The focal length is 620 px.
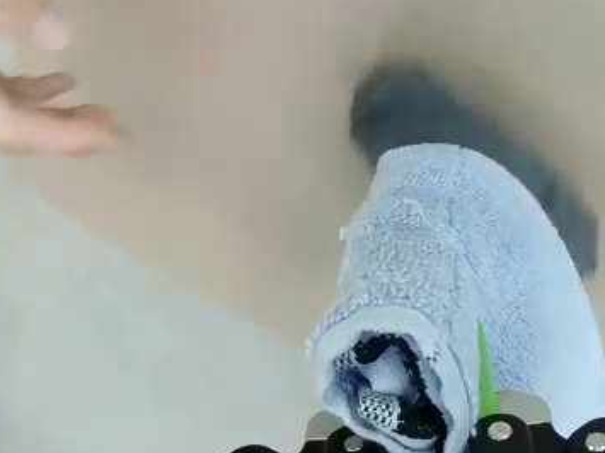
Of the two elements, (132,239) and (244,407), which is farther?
(244,407)

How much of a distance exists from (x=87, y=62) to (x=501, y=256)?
427 mm

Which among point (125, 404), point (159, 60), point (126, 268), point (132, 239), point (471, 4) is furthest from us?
point (125, 404)

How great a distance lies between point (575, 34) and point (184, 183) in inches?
13.05

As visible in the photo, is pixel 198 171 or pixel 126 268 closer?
pixel 198 171

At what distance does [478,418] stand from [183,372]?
181.0 centimetres

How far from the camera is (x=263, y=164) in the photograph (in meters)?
0.49

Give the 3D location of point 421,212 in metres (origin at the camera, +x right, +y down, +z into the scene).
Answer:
(0.031, -0.004, 0.157)

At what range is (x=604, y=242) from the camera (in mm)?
451

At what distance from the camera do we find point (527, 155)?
16.77 inches

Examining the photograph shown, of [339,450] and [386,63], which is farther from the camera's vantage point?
[386,63]

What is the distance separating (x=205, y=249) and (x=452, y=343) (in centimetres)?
44.1

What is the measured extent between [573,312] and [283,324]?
38.0 cm

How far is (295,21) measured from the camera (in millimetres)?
437

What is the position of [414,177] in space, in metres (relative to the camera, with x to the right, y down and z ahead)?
(0.033, -0.014, 0.181)

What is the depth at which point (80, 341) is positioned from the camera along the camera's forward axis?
189.6cm

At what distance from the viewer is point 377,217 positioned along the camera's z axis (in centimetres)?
15.7

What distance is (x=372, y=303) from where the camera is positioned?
11.6 cm

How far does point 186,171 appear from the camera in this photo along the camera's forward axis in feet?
1.68

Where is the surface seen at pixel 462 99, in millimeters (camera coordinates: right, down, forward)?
(116, -92, 432)

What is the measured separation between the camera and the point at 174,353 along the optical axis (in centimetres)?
180.2

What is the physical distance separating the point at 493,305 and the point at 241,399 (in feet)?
5.77

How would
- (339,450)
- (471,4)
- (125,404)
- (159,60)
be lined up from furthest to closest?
(125,404), (159,60), (471,4), (339,450)
